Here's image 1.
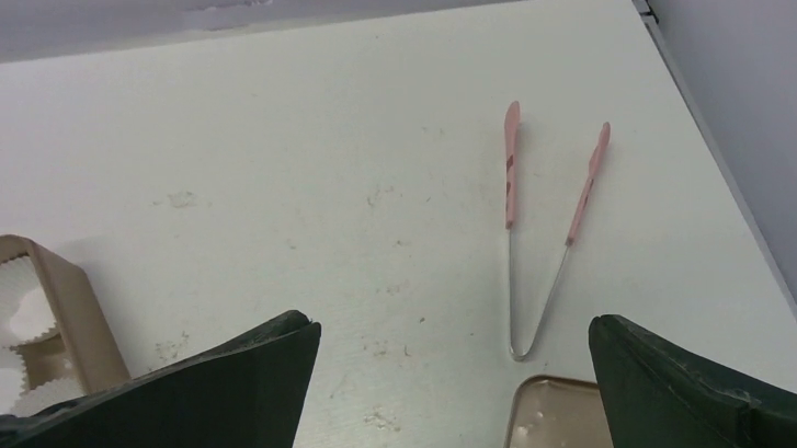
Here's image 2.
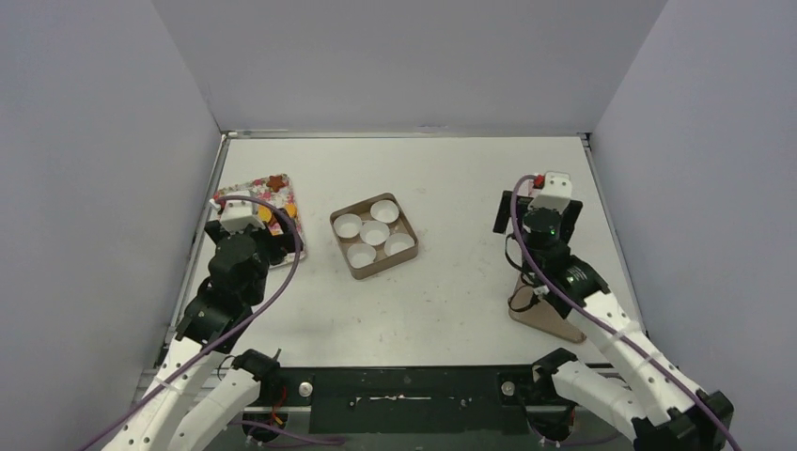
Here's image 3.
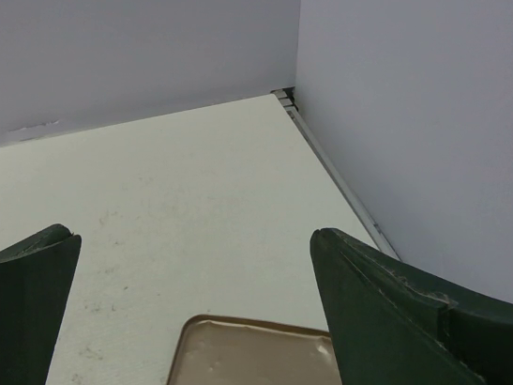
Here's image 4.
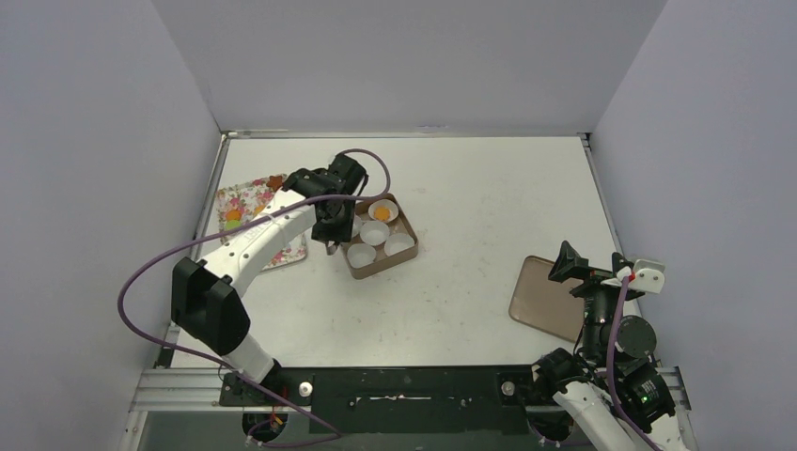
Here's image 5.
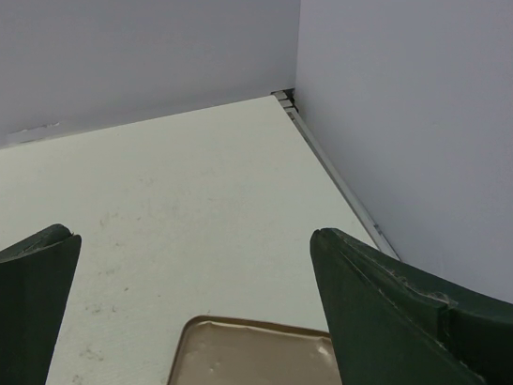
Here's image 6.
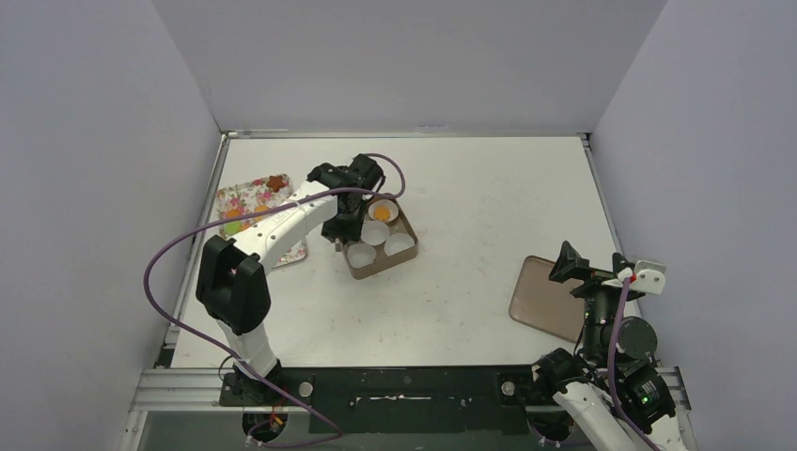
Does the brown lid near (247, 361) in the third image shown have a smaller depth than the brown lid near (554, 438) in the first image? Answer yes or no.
No
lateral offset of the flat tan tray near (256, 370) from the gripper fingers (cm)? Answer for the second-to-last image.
Right by 5.9 cm
